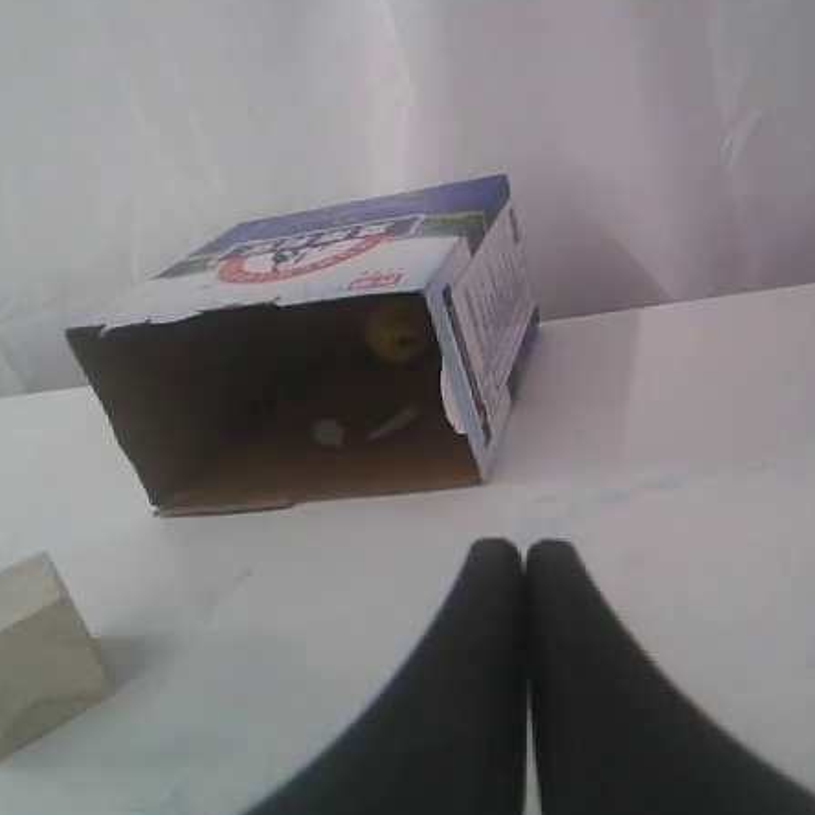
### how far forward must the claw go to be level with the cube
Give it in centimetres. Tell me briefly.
26.2 centimetres ahead.

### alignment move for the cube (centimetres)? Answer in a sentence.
Jog 23.5 centimetres left and 21.6 centimetres down.

